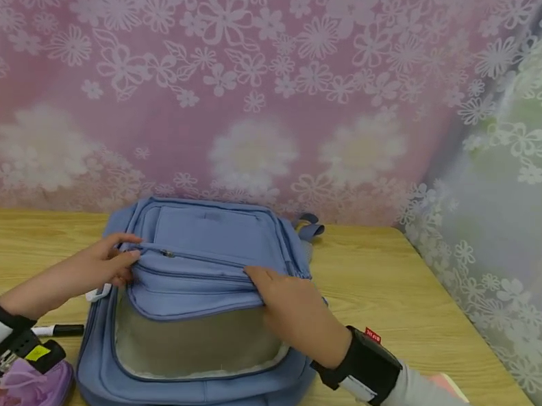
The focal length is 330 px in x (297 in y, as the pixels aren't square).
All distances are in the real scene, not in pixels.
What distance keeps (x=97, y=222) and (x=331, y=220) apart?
53.4cm

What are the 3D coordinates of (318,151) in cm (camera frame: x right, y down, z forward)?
(9.6, -11.6, 67.4)

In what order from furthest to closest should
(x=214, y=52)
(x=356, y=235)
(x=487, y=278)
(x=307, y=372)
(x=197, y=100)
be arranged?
(x=356, y=235), (x=487, y=278), (x=197, y=100), (x=214, y=52), (x=307, y=372)

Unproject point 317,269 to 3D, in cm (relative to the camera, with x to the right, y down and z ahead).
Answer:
(9.4, 15.2, 69.5)

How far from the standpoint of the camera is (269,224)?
2.231ft

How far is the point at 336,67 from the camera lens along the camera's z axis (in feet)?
1.80

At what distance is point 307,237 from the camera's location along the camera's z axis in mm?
717

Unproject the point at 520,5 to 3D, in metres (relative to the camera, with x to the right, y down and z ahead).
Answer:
(0.378, -0.332, 0.511)

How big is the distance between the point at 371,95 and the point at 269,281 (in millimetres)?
423

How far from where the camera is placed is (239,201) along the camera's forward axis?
0.74 m

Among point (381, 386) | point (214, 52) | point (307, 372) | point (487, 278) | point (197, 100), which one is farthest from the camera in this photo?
point (487, 278)

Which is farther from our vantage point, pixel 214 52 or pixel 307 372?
pixel 214 52

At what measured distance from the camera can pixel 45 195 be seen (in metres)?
0.64

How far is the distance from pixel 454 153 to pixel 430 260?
0.861 ft

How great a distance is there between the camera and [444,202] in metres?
0.71

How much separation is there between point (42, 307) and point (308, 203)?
0.56m

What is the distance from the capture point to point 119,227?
581 millimetres

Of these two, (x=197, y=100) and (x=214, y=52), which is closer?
(x=214, y=52)

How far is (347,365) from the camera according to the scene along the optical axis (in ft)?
1.11

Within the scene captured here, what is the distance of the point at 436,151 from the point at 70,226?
2.559 ft

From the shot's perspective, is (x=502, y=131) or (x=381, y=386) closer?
(x=381, y=386)

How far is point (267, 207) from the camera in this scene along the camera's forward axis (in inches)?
29.29

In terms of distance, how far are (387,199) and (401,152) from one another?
144 millimetres
